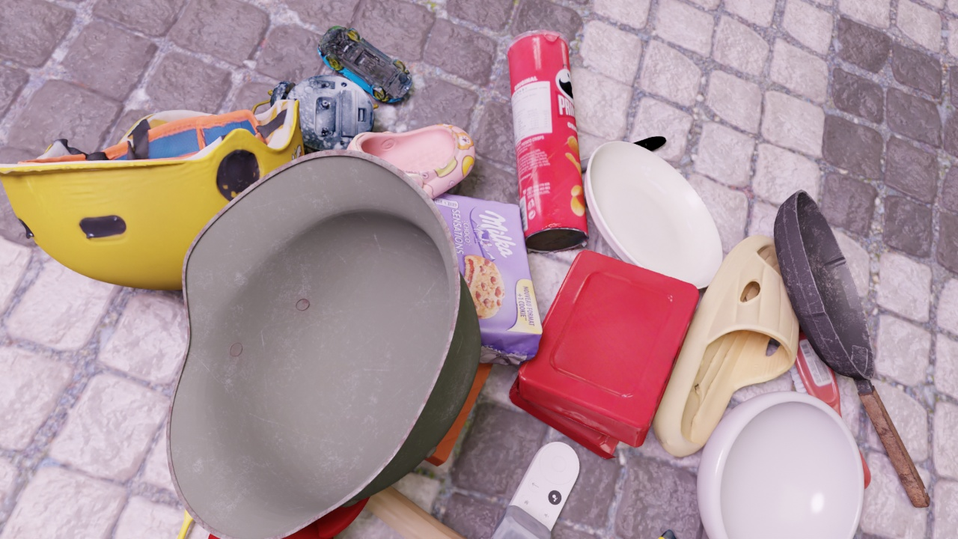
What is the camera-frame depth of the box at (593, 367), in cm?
64.2
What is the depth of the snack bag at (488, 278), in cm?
64.4
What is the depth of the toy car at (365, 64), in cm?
73.8
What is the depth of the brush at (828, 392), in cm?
71.7
